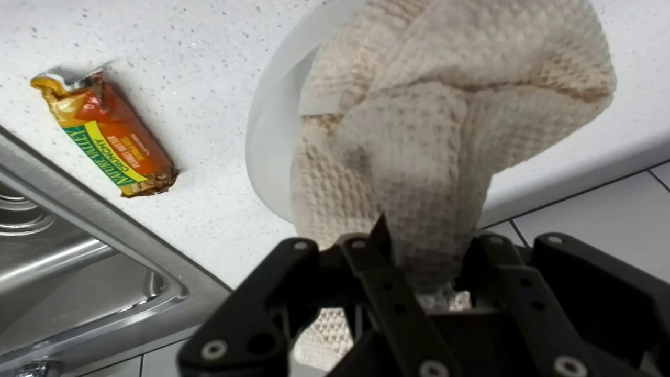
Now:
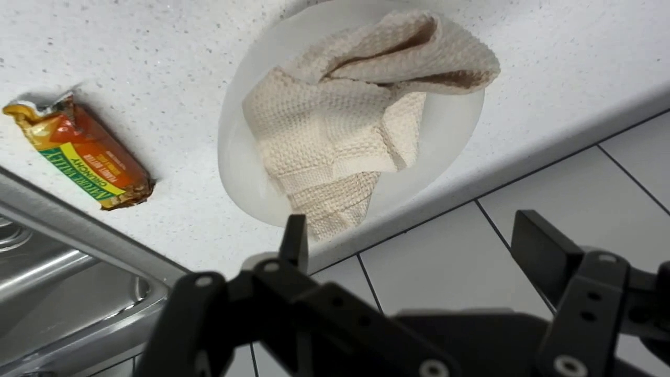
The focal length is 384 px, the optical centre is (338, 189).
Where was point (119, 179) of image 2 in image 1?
[142, 165]
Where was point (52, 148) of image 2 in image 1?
[76, 126]
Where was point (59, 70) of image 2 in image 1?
[91, 45]
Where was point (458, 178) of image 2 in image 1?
[493, 196]
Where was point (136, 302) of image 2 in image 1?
[149, 298]
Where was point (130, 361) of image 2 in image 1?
[138, 358]
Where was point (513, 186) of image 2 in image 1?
[551, 208]
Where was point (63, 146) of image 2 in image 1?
[87, 125]
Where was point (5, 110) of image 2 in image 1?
[33, 82]
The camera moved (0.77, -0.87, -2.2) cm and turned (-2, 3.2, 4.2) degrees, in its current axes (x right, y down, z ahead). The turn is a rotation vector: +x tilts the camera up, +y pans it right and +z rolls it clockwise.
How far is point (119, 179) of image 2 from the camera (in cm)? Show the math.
Match in image 1: (142, 165)
Lens distortion: small
Without the rotation = (142, 165) rotated by (2, -3.2, -4.2) degrees = (112, 166)
Disparity in y = 166 - 179 = -13 px
Pixels from centre = 166 - 189 = -23 px
Depth = (focal length * move down - pixels from centre * move ahead) / disparity = (384 * (-0.87) - (-23) * (-2.2)) / (-13) = (-334.08 - 50.6) / (-13) = -384.68 / (-13) = 29.6 cm
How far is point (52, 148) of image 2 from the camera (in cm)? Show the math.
Match in image 1: (76, 126)
Lens distortion: small
Without the rotation = (76, 126) rotated by (2, -3.2, -4.2) degrees = (37, 130)
Disparity in y = 130 - 148 = -18 px
Pixels from centre = 130 - 189 = -59 px
Depth = (focal length * move down - pixels from centre * move ahead) / disparity = (384 * (-0.87) - (-59) * (-2.2)) / (-18) = (-334.08 - 129.8) / (-18) = -463.88 / (-18) = 25.8 cm
